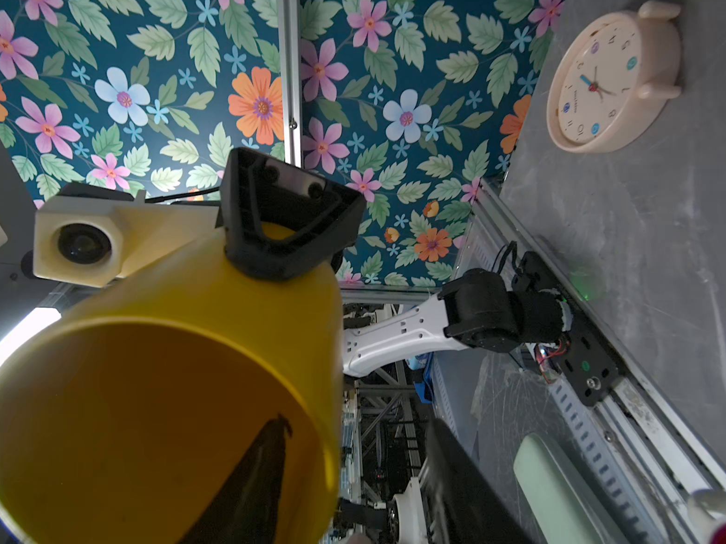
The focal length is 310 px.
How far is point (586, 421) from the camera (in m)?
0.363
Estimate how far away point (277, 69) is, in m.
0.534
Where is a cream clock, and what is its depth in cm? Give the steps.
Location: (614, 86)
Edges: (554, 77), (676, 76)
Apparent size = √((676 - 554)² + (77 - 76)²) = 122 px
Real size ≈ 12.3 cm
Distance = focal length × real size / apparent size = 310 × 12.3 / 122 = 31.3 cm
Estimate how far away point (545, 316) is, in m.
0.386
